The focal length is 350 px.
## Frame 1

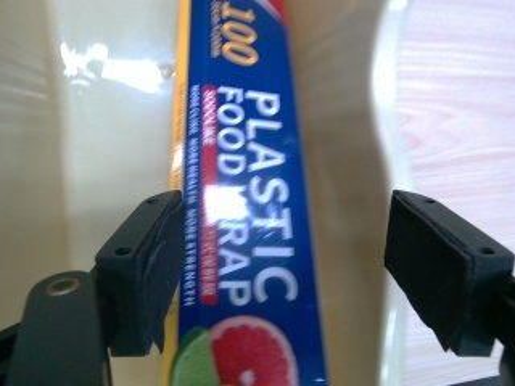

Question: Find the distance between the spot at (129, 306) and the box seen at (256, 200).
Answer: Approx. 7.2 centimeters.

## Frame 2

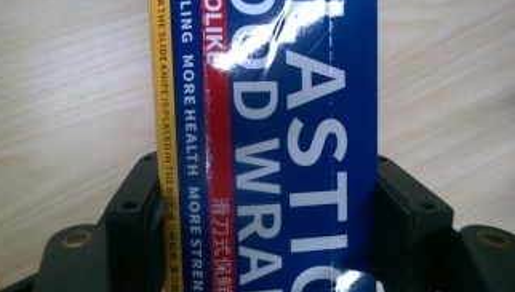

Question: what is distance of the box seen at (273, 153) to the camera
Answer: Approx. 8.2 centimeters.

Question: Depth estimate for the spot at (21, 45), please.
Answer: Approx. 20.0 centimeters.

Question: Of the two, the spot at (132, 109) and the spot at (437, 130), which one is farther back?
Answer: The spot at (437, 130).

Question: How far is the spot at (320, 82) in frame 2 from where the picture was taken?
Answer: Approx. 8.3 centimeters.

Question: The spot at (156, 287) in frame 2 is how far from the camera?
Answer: Approx. 7.6 centimeters.

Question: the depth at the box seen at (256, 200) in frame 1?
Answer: Approx. 13.3 centimeters.

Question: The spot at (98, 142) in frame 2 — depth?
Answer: Approx. 22.0 centimeters.

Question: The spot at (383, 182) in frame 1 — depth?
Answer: Approx. 12.3 centimeters.

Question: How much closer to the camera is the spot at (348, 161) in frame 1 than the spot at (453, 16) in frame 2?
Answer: 16.0 centimeters.

